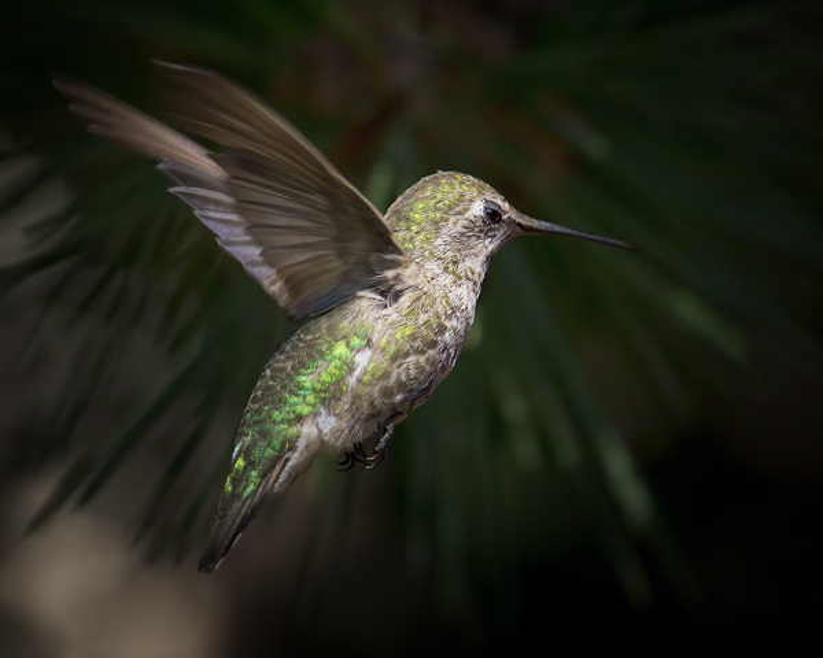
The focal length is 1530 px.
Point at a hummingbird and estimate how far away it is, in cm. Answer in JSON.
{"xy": [321, 277], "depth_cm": 22.6}
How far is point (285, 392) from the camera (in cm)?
23.9
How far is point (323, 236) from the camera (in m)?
0.218
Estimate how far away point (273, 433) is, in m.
0.237
